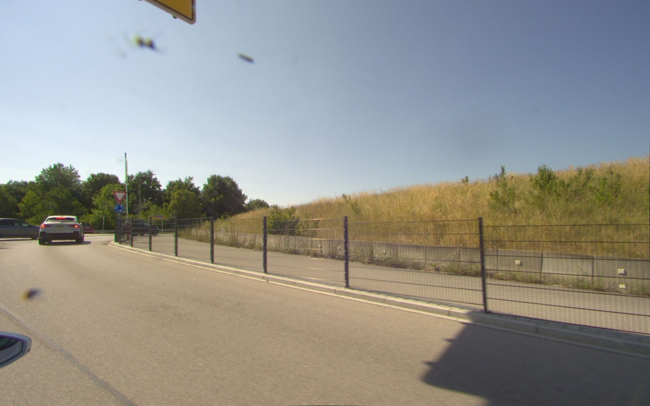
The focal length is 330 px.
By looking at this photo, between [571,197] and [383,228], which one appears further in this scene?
[383,228]

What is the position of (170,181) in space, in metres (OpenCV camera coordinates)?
(-36.67, -6.24, 78.66)

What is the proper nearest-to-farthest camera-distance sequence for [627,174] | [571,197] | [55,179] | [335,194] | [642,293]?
[642,293] → [571,197] → [627,174] → [335,194] → [55,179]

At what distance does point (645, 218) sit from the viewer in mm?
11779

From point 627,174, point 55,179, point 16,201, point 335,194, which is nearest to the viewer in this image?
point 627,174

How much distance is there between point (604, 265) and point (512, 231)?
5127 millimetres

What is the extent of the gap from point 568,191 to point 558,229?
3.39m

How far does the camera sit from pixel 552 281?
8.02 metres

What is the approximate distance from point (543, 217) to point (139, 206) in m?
78.5

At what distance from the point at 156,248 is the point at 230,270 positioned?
813 cm

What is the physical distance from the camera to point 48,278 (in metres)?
7.68

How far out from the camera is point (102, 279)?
301 inches

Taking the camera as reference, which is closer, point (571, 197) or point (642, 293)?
point (642, 293)

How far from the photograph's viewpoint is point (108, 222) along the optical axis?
5898 centimetres

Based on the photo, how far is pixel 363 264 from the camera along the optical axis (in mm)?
11074

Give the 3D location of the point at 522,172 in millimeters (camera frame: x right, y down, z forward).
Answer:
(13365, -2401, 22514)

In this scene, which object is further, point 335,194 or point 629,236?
point 335,194

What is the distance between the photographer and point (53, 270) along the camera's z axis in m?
8.89

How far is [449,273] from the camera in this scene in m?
9.34

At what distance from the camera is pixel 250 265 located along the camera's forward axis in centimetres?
1018

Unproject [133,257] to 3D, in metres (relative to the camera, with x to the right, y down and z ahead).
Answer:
(-6.63, 1.62, 11.49)

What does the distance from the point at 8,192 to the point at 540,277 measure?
93364 millimetres

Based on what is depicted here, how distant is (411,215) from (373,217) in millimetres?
2820
